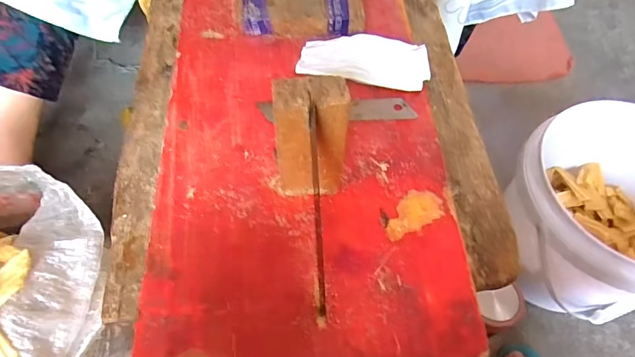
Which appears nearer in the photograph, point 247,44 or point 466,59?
point 247,44

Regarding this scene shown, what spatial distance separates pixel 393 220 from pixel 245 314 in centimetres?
9.3

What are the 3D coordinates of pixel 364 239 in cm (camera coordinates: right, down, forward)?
(2.5, 3.3, 23.2)

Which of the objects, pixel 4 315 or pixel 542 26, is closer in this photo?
pixel 4 315

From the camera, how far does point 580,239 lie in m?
0.493

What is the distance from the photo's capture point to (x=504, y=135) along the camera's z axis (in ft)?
2.889

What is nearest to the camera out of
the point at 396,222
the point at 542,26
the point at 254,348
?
the point at 254,348

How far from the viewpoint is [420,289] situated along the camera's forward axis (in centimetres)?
21.9

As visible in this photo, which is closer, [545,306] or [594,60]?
[545,306]

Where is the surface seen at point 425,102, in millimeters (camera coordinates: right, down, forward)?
(71, -50, 283)

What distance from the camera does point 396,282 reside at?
0.723ft

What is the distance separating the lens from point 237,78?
28.9 cm

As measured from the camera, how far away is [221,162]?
0.254 m

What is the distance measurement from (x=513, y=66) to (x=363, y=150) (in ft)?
2.711

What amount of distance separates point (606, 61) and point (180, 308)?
103.4cm

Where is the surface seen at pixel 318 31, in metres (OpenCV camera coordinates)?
(0.001, -0.104, 0.306)

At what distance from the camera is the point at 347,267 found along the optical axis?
224 mm

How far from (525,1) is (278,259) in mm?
512

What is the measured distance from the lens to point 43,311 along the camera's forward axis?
16.26 inches

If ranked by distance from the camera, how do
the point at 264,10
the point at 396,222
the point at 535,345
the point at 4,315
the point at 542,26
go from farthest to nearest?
1. the point at 542,26
2. the point at 535,345
3. the point at 4,315
4. the point at 264,10
5. the point at 396,222

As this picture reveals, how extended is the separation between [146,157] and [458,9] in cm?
45.2

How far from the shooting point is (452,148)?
0.913ft

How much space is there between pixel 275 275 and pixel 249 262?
0.015 m
